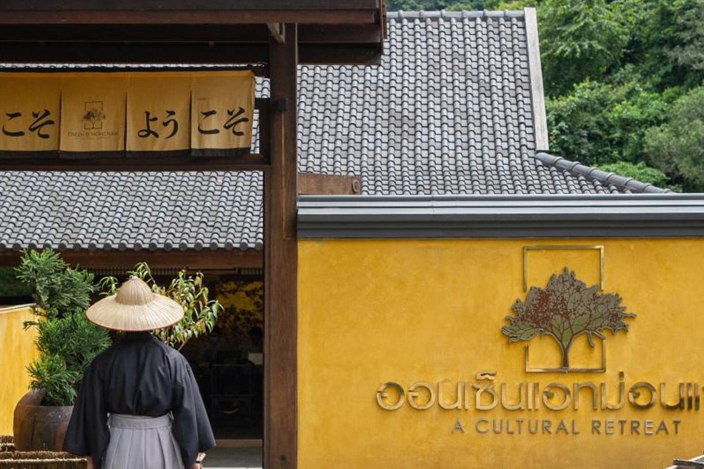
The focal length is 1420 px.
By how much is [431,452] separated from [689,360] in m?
1.98

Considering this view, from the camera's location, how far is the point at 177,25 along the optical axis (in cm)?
1073

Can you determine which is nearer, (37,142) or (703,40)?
(37,142)

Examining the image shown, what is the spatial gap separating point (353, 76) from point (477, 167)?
11.8ft

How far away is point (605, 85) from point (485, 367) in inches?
1171

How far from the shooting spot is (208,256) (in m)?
19.6

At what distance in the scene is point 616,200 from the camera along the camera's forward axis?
1035 cm

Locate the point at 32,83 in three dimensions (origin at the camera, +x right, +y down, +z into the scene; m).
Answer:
(-2.32, -1.09, 10.27)

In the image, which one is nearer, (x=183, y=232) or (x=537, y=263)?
(x=537, y=263)

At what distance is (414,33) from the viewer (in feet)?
86.1

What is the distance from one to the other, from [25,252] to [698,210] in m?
7.82

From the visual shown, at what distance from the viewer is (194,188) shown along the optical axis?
21.7m

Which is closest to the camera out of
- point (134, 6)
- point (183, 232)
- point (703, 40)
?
point (134, 6)

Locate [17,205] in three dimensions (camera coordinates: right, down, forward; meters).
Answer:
(-4.99, -0.44, 21.17)

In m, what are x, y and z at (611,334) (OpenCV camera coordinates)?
(1.88, 0.73, 10.32)

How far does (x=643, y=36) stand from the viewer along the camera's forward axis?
41.6 m

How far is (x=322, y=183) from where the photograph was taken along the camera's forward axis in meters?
13.9

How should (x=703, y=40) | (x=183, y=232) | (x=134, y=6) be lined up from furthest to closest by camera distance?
(x=703, y=40) > (x=183, y=232) > (x=134, y=6)

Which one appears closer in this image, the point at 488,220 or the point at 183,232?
the point at 488,220

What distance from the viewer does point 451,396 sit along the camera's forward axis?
406 inches

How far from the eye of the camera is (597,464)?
10331 mm

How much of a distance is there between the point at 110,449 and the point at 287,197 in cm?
364

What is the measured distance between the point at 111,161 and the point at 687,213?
4.17 metres
